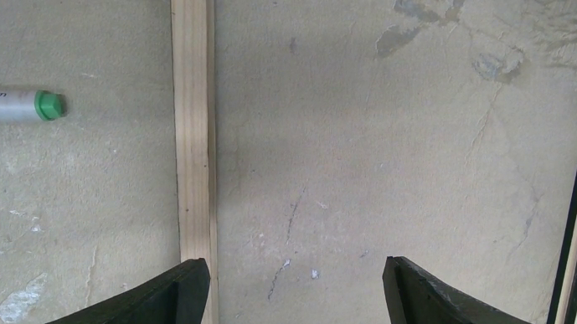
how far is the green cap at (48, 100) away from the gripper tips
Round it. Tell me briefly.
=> It's 13 centimeters.
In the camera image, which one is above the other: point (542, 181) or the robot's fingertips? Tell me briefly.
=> In the camera image, point (542, 181) is above the robot's fingertips.
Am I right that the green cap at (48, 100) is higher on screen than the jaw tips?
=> Yes.
